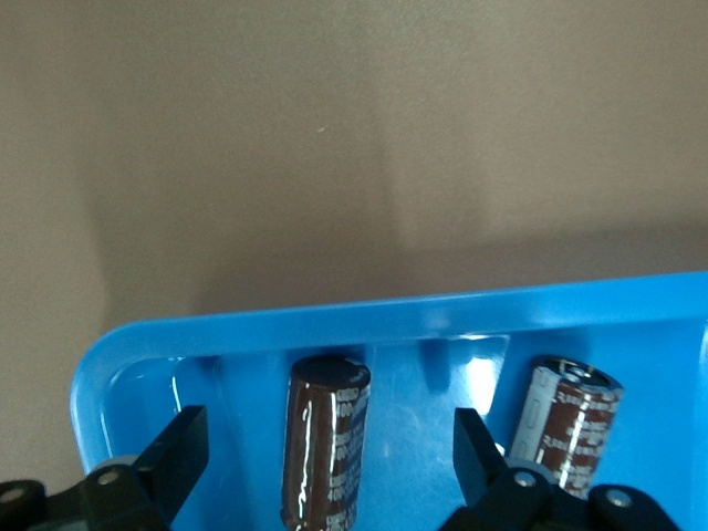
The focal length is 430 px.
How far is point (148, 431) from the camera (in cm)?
16.8
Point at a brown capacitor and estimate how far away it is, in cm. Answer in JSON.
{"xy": [326, 448], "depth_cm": 14.5}
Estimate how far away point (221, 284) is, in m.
0.171
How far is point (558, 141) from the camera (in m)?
0.149
